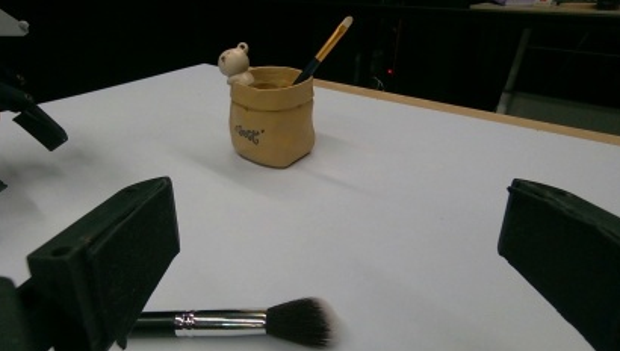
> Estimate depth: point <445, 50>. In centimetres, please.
162.4 centimetres
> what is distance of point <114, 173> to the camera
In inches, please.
12.1 inches
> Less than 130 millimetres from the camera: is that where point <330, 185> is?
No
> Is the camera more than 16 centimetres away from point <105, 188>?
Yes
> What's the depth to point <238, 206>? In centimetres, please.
26.0 centimetres
